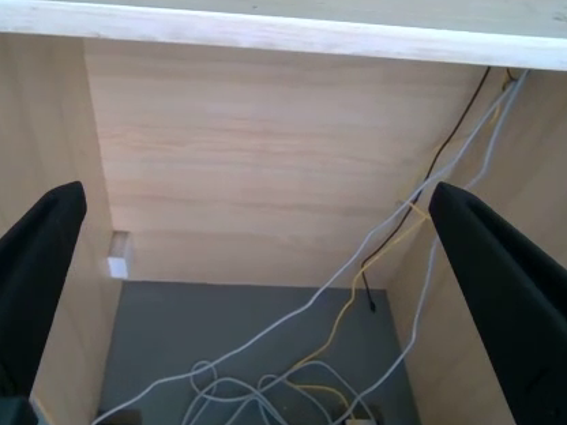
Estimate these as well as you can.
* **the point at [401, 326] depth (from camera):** 47.6 inches.
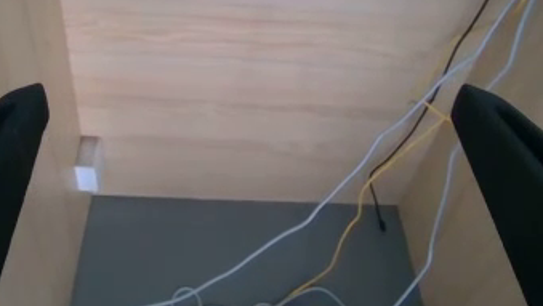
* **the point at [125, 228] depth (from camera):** 46.1 inches.
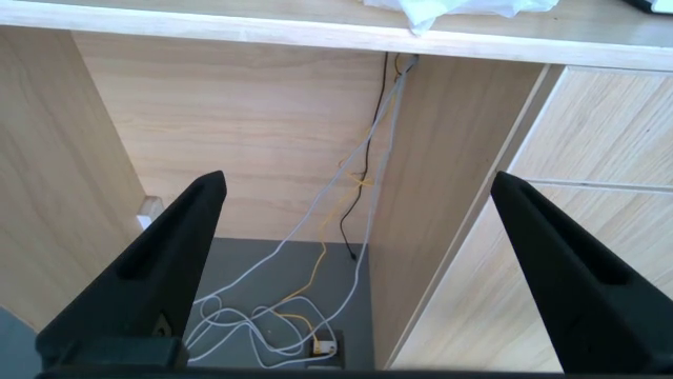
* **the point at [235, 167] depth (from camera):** 40.6 inches.
